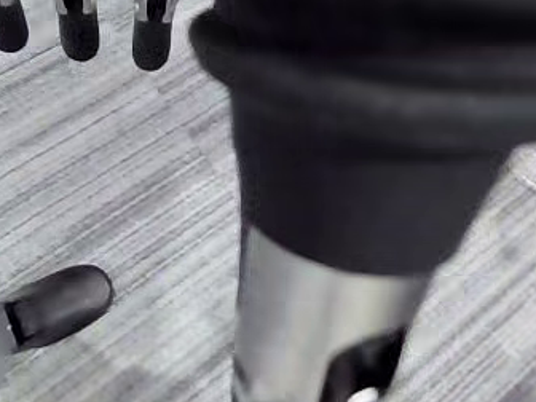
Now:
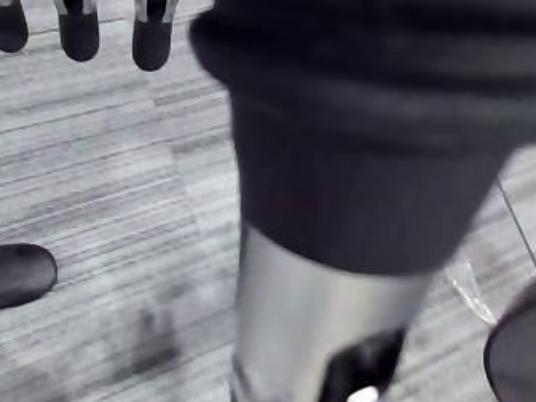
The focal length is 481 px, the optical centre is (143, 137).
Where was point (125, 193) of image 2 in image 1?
[154, 190]
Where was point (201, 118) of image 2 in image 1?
[211, 93]
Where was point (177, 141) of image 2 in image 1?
[194, 122]
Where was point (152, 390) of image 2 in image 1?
hidden
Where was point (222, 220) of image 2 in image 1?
hidden
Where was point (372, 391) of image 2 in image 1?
on the gripper
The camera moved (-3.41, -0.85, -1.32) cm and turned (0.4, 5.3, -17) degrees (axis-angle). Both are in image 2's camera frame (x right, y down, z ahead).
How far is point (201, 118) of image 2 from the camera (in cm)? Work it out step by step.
Same point in image 1: (211, 93)
Lens distortion: small
With the camera's turn undone = (211, 93) rotated by (-0.4, -5.3, 17) degrees = (176, 112)
Parallax in x = 176 - 201 = -25 px
Pixels from centre = 176 - 143 = 33 px
Depth = (focal length · move right - pixels from centre · move ahead) / parallax = (481 · (-3.41) - 33 · (-1.32)) / (-25) = (-1640.21 - (-43.56)) / (-25) = -1596.65 / (-25) = 63.9 cm
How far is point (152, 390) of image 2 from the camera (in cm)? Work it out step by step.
Same point in image 1: hidden, so can't triangulate
Depth ≈ 54.5 cm
